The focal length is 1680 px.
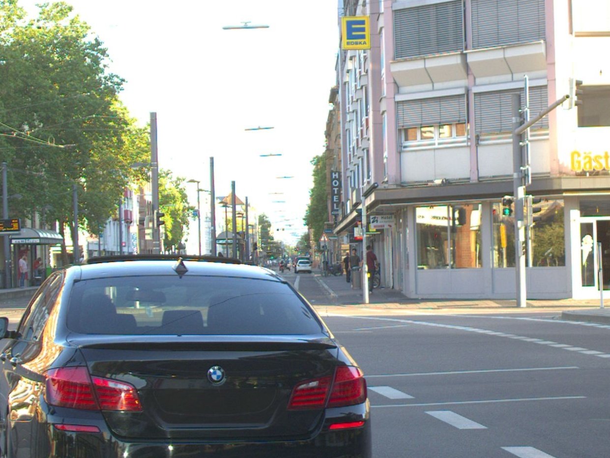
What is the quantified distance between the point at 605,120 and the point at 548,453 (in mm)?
51727

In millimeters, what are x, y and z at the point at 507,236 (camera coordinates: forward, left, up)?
(54405, -6542, -247)

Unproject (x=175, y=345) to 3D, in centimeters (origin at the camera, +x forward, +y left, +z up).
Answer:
(764, 59, -53)

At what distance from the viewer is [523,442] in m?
13.3

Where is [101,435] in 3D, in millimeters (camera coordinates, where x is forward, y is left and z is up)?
(7586, 917, -922)

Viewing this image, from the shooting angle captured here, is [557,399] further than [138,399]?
Yes

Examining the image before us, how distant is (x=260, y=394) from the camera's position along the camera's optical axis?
766cm

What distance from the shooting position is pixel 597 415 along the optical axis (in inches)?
596

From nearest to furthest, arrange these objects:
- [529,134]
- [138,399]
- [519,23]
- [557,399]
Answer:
1. [138,399]
2. [557,399]
3. [529,134]
4. [519,23]

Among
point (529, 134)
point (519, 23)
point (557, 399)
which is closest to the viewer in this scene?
point (557, 399)

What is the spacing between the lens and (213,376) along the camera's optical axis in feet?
25.1

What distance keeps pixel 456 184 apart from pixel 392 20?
14447 millimetres

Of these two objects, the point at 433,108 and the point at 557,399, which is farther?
the point at 433,108

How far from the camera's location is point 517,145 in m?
53.3

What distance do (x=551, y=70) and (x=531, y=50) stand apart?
891 mm

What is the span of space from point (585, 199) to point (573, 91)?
3365 millimetres

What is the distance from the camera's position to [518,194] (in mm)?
52974

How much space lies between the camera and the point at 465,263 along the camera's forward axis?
55.7 m

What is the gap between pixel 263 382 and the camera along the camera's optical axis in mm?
7705

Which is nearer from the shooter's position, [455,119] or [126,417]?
[126,417]

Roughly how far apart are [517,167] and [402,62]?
5.85 m

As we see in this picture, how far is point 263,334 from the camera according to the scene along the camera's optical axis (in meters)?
7.70

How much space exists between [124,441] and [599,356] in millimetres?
15024
